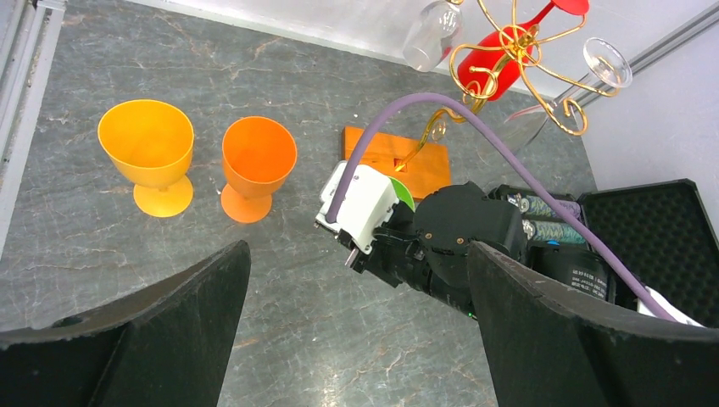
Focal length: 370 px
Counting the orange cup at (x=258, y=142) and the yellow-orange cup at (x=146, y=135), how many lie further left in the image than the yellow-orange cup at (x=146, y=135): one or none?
none
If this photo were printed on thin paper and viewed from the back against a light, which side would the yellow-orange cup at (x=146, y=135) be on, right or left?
right
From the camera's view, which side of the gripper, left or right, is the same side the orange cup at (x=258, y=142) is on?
left
